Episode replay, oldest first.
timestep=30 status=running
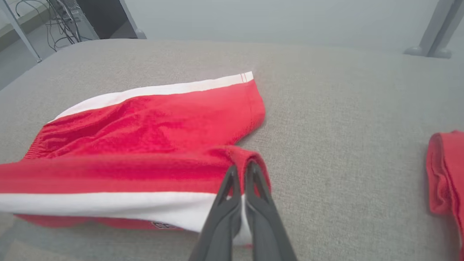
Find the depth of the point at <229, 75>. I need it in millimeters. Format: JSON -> {"estimate_mm": 362}
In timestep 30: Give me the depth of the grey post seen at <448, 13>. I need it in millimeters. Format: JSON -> {"estimate_mm": 508}
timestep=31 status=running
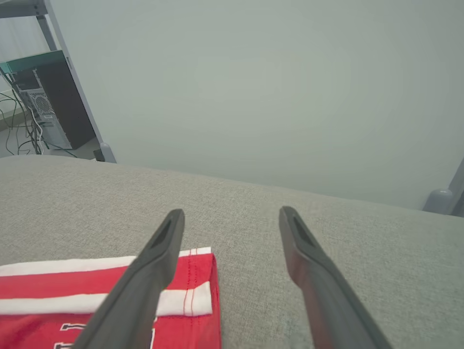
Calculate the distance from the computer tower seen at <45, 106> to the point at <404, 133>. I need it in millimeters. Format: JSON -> {"estimate_mm": 1538}
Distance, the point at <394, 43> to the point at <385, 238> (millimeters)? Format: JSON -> {"estimate_mm": 341}
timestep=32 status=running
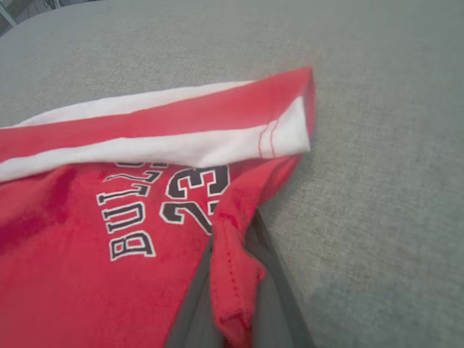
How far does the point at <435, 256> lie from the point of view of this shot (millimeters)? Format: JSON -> {"estimate_mm": 84}
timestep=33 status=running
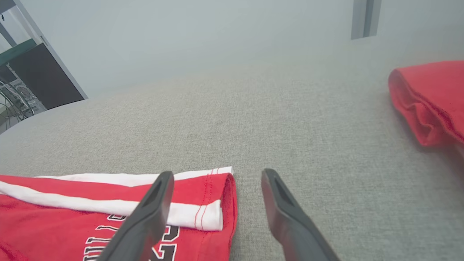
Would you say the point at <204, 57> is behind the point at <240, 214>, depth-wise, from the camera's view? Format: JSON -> {"estimate": true}
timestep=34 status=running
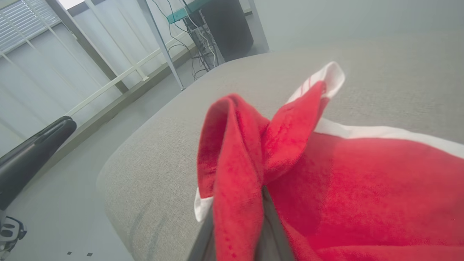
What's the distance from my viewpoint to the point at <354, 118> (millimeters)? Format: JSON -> {"estimate_mm": 219}
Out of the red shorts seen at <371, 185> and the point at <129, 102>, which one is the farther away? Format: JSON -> {"estimate": "point at <129, 102>"}
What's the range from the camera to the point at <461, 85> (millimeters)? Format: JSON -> {"estimate_mm": 190}
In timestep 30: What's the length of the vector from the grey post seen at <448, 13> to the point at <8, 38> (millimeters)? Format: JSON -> {"estimate_mm": 2635}
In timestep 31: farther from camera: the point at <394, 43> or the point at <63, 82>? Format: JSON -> {"estimate": "point at <63, 82>"}
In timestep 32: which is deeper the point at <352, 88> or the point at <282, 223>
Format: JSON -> {"estimate": "point at <352, 88>"}
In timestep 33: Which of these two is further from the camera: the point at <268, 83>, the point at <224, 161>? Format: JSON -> {"estimate": "point at <268, 83>"}
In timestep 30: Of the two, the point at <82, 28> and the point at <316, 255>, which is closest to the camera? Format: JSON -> {"estimate": "point at <316, 255>"}
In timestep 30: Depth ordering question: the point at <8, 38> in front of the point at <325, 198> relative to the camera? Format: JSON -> {"estimate": false}
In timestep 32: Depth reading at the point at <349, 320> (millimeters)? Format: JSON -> {"estimate_mm": 82}
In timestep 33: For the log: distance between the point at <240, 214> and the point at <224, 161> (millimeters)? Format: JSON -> {"estimate_mm": 56}
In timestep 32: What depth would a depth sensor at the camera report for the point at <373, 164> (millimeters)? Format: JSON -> {"estimate_mm": 109}
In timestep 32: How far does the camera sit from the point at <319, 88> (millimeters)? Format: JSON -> {"estimate_mm": 144}
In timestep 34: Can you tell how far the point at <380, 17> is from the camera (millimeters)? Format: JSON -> {"estimate_mm": 591}
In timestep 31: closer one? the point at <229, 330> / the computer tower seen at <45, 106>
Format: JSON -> {"estimate": "point at <229, 330>"}
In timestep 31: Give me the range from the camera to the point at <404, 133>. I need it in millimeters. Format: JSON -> {"estimate_mm": 448}
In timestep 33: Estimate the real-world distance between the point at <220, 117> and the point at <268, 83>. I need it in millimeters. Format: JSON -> {"estimate_mm": 87}
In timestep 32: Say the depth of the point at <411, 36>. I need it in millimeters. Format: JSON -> {"estimate_mm": 148}
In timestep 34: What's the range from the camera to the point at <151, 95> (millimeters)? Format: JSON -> {"estimate_mm": 2187}
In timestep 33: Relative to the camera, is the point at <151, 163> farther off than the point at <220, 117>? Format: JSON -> {"estimate": false}
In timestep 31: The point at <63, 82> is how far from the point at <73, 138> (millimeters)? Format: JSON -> {"estimate_mm": 306}
